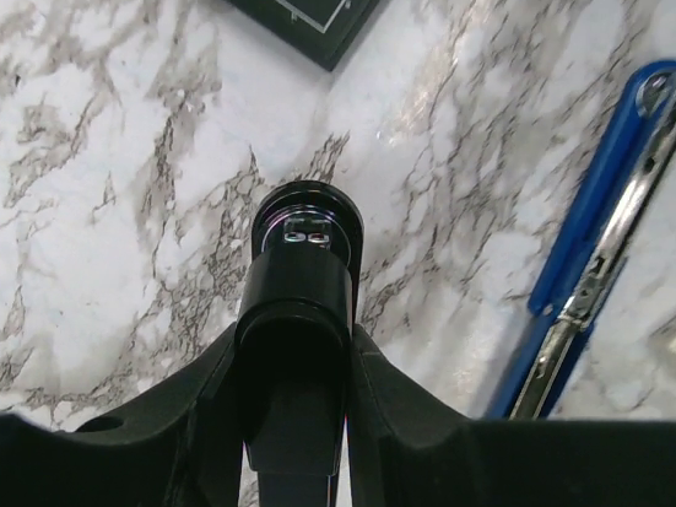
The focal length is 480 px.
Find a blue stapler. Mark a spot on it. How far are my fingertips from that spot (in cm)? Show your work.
Where the fingertips would meet: pixel (297, 335), depth ≈ 14.9 cm
Blue stapler: pixel (663, 96), depth ≈ 24.3 cm
Ahead = object depth − fingertip depth = 24.3 − 14.9 = 9.4 cm
Right of the fingertips ≈ 18.2 cm
Down from the fingertips ≈ -11.0 cm
Total distance = √(ahead² + right² + down²) = √(9.4² + 18.2² + (-11.0)²) = 23.3 cm
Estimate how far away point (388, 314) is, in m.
0.29
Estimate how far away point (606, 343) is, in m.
0.28
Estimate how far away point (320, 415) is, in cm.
12.1
